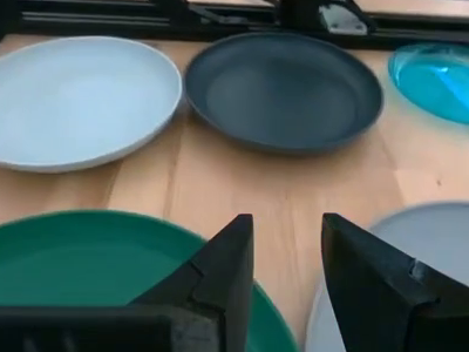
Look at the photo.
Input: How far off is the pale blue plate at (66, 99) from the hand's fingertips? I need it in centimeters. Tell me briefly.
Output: Straight-line range from the fingertips to the pale blue plate at (66, 99): 33.3 cm.
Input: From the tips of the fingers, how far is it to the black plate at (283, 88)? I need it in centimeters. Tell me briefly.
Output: The gap between the jaw tips and the black plate at (283, 88) is about 30.3 cm.
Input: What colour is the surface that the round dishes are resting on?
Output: It is a light wood brown.
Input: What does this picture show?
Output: A gripper's two dark fingers reach over a light wooden surface with several round plates or dishes in different colours on it.
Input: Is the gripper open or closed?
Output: The gripper is open.
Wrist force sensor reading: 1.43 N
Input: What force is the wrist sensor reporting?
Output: The wrist sensor is reporting 1.43 N.
